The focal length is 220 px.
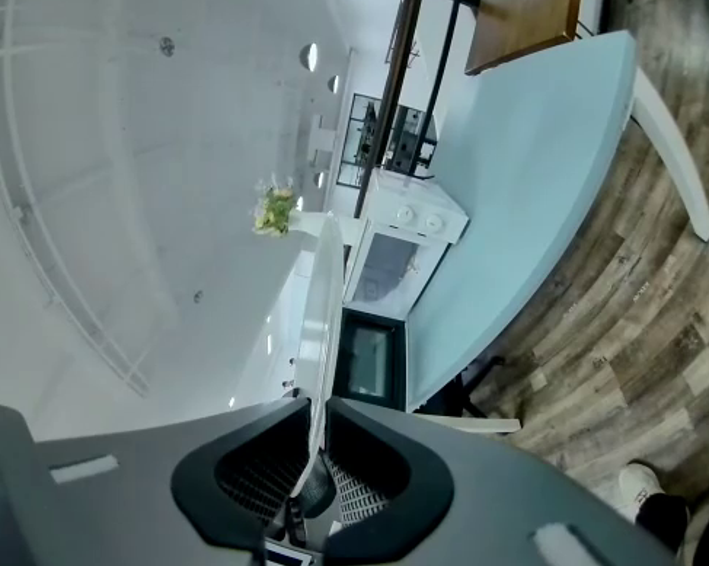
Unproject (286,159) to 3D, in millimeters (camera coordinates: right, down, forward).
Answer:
(-1486, -2848, 4498)

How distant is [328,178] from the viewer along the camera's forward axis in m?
6.456

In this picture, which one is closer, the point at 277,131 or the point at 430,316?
the point at 430,316

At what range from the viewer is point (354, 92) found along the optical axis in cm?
509.3

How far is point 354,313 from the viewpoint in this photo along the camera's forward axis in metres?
0.728

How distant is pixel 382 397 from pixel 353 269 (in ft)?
1.246

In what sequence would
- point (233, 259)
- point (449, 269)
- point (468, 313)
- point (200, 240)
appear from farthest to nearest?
1. point (233, 259)
2. point (200, 240)
3. point (449, 269)
4. point (468, 313)

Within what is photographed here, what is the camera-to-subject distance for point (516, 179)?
14.06 inches

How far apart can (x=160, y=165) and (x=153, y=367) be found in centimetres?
282.7

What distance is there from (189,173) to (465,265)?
3.372 m

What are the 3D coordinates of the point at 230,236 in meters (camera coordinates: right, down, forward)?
(-2.237, -0.882, 3.588)

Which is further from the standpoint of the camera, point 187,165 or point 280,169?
point 280,169

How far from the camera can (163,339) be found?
2.524 metres

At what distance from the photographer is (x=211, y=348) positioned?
2949 mm

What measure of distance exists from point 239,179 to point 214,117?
1.168 m

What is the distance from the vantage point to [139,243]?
1879 millimetres

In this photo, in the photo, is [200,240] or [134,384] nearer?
[134,384]

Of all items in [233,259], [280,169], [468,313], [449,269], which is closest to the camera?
[468,313]

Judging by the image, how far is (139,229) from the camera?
1.828m

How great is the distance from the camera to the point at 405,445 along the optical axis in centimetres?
6.4

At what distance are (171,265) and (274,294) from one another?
6.640ft

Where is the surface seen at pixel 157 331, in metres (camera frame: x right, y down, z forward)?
(-2.845, 0.687, 2.406)

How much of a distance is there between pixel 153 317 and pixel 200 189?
1981 mm
